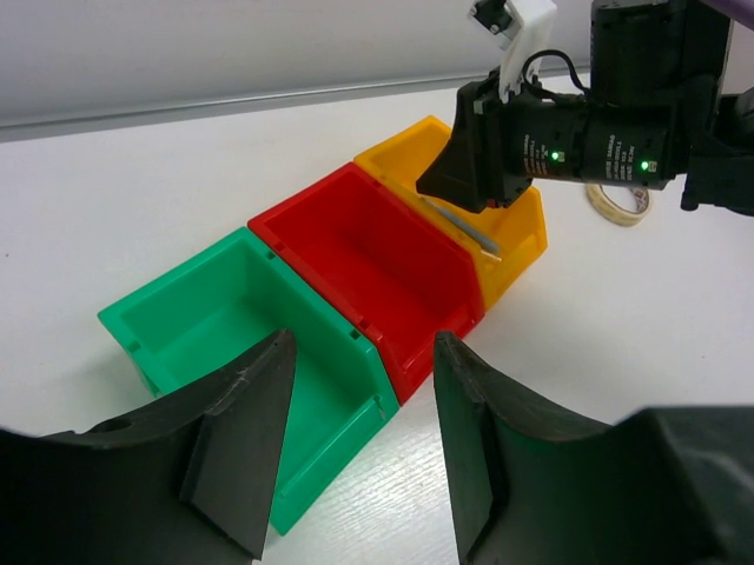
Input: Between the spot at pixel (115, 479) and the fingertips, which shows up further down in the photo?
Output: the spot at pixel (115, 479)
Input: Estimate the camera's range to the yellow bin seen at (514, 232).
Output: 0.471 m
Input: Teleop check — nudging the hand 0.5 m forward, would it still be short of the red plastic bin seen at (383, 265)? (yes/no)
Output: no
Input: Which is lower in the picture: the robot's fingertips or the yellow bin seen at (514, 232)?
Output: the robot's fingertips
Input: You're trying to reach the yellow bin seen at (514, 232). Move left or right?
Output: right
